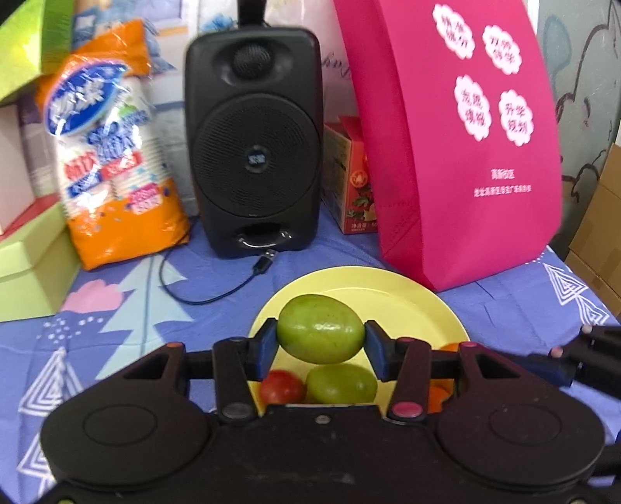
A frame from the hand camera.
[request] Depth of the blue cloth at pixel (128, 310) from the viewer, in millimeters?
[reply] Depth: 237 mm.
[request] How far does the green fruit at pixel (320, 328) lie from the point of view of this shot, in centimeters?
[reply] I'd estimate 13.3 cm.
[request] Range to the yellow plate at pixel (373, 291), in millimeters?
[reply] It's roughly 276 mm from the lens.
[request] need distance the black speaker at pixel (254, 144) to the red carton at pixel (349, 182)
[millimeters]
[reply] About 114 mm, straight-line.
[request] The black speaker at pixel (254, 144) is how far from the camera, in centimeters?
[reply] Approximately 23.8 cm.
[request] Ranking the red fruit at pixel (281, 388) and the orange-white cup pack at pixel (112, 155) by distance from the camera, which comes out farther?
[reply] I think the orange-white cup pack.
